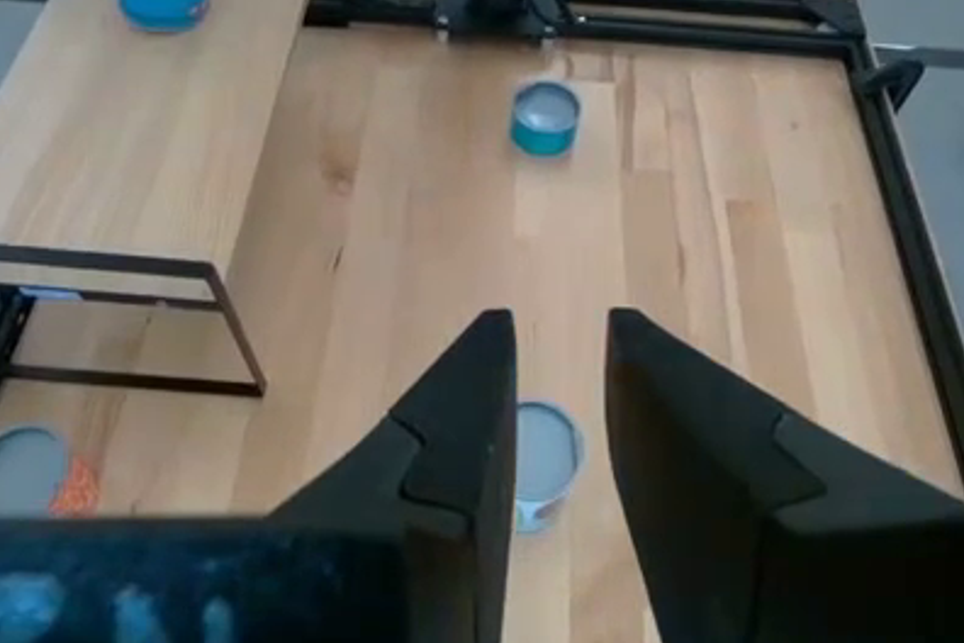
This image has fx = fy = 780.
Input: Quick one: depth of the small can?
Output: 71.6 cm
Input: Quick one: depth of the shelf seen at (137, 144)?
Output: 52.8 cm
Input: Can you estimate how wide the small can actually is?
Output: 6.2 cm
